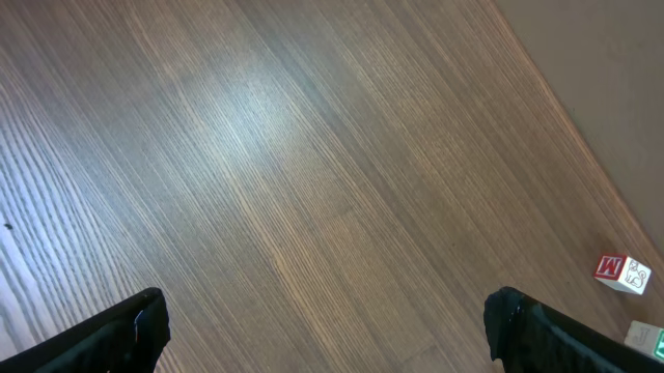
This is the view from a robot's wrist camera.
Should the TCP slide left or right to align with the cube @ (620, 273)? right
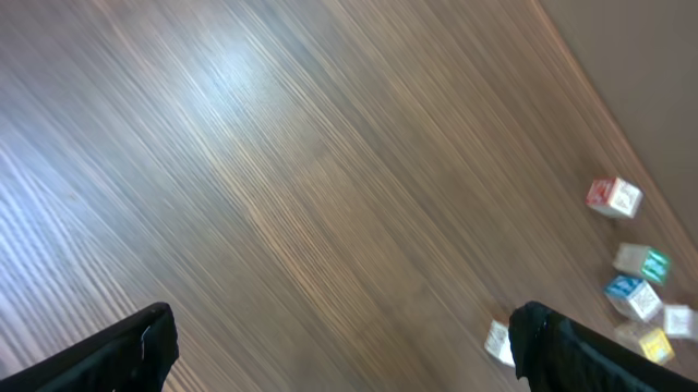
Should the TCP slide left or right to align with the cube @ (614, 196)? right
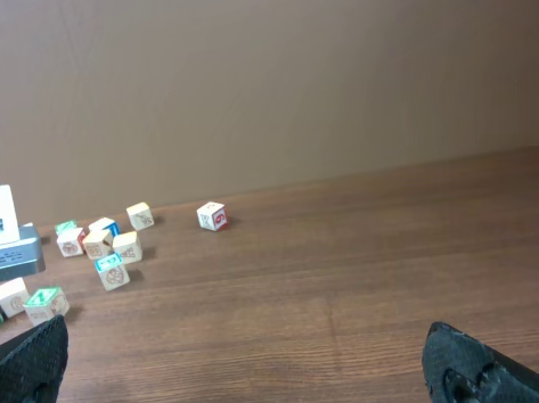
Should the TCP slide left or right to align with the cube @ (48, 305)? left
